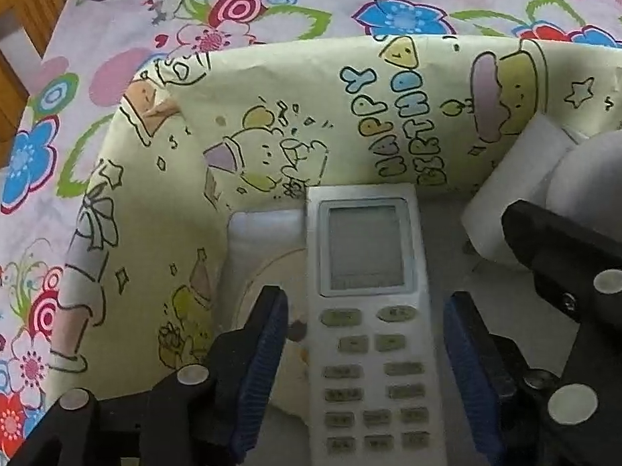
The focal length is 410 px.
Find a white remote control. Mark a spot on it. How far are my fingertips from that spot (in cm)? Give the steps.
Where the fingertips would meet: at (360, 298), depth: about 13.1 cm
White remote control: at (377, 444), depth: about 11.1 cm
Ahead = object depth - fingertip depth = 11.1 - 13.1 = -2.0 cm
Right of the fingertips: about 0.5 cm
Down from the fingertips: about 4.4 cm
Total distance = sqrt(ahead^2 + right^2 + down^2) = sqrt((-2.0)^2 + 0.5^2 + 4.4^2) = 4.9 cm
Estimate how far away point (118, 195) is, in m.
0.100
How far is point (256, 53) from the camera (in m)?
0.121
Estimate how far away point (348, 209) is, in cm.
15.9
